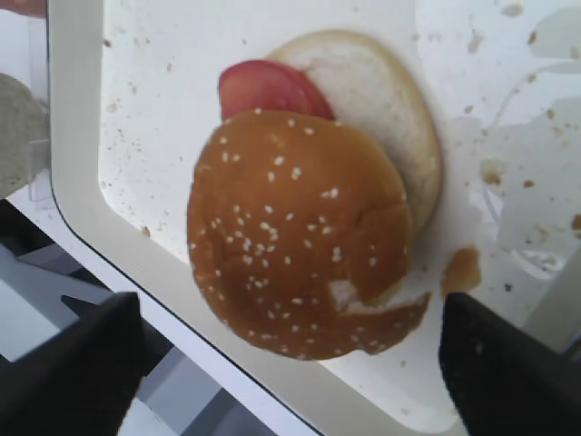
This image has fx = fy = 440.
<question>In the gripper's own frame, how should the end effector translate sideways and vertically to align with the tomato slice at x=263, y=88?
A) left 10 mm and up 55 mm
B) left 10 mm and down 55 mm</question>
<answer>A</answer>
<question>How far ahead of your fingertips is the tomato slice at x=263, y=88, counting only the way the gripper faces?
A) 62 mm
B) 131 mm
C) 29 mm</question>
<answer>A</answer>
